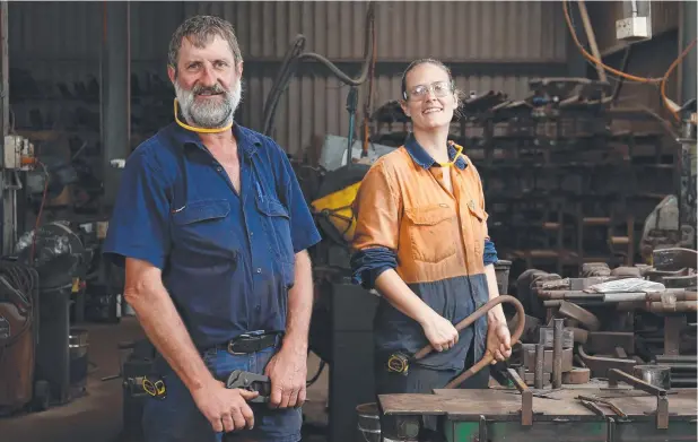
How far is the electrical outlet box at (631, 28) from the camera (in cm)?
337.9
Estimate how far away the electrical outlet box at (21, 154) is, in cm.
442.2
